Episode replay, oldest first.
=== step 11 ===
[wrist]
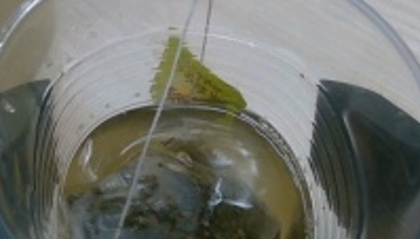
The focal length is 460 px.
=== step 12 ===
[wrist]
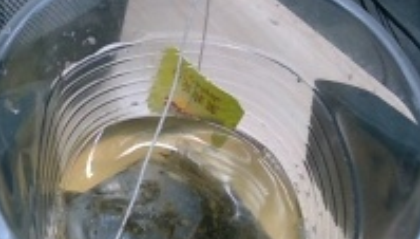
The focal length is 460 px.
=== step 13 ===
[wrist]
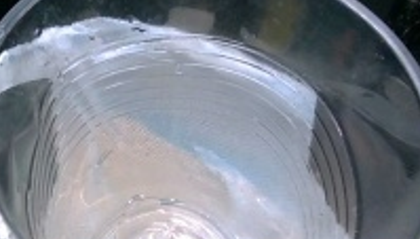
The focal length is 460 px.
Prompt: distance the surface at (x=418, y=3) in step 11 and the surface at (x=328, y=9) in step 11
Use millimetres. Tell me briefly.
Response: Looks like 152 mm.

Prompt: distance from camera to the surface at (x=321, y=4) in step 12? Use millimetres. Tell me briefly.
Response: Depth: 109 mm.

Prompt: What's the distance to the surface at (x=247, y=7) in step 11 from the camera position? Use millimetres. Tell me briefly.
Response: 111 mm.

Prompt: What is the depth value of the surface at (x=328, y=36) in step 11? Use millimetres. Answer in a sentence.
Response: That's 104 mm.

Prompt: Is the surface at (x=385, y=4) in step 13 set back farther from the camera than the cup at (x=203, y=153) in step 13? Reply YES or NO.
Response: YES

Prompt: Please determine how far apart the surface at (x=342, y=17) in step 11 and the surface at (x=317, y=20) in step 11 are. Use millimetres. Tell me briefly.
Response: About 6 mm.

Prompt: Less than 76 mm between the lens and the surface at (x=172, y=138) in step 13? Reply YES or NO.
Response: NO

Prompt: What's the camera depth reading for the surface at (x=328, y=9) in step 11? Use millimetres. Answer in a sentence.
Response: The camera is 103 mm from the surface at (x=328, y=9) in step 11.

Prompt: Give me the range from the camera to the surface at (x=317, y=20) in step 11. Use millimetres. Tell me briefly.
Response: Depth: 105 mm.

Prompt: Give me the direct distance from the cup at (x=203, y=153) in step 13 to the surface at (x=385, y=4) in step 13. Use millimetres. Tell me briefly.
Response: Straight line: 1678 mm.

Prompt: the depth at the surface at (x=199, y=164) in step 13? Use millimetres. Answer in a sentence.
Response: It's 161 mm away.

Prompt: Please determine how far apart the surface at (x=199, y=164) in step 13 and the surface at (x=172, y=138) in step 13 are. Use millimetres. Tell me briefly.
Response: Straight line: 13 mm.

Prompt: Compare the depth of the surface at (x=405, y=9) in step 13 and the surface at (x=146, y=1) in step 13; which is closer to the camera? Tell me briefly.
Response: The surface at (x=146, y=1) in step 13, it seems.

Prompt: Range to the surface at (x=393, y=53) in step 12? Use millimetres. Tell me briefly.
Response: Roughly 96 mm.

